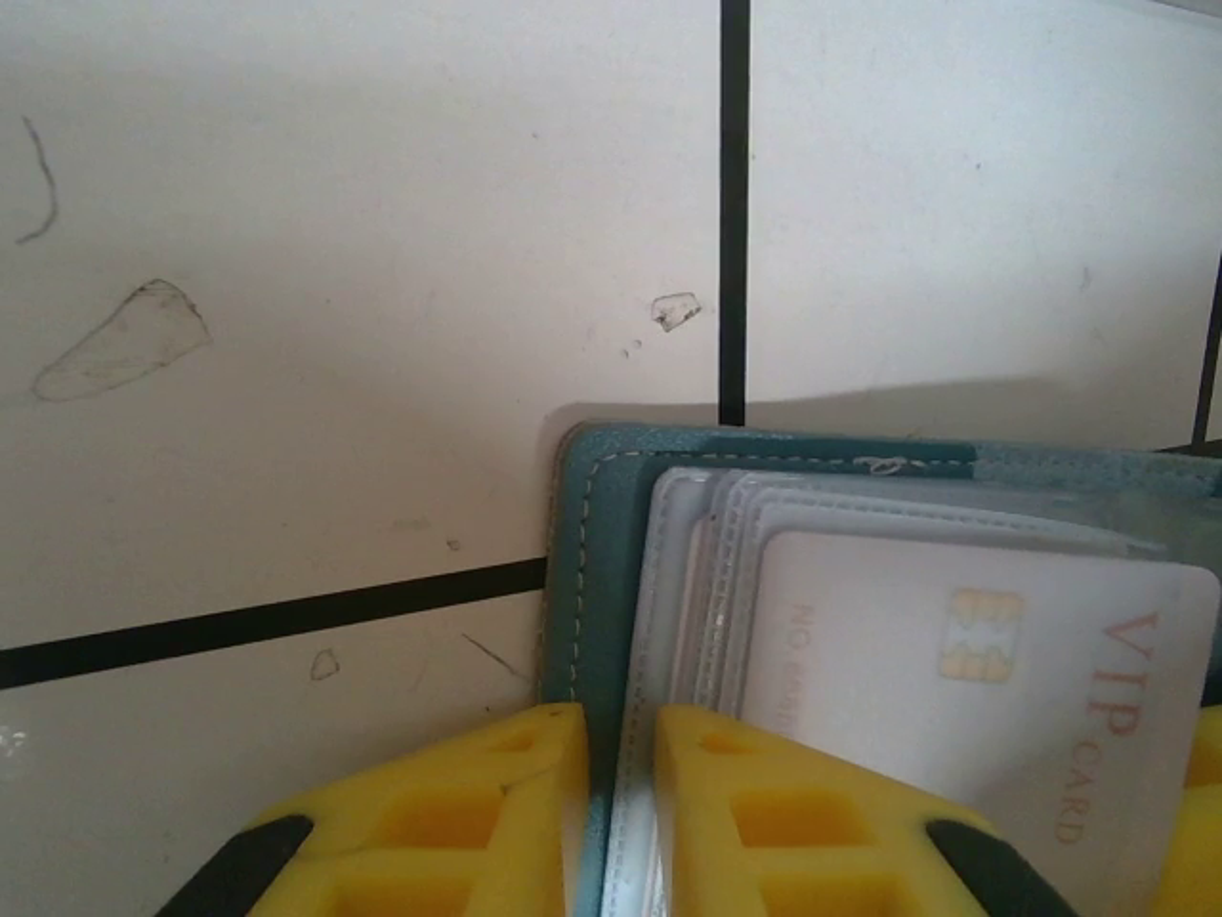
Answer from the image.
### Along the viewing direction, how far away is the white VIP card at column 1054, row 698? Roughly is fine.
91 millimetres

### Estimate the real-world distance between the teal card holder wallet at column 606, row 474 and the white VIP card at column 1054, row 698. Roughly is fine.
61 millimetres

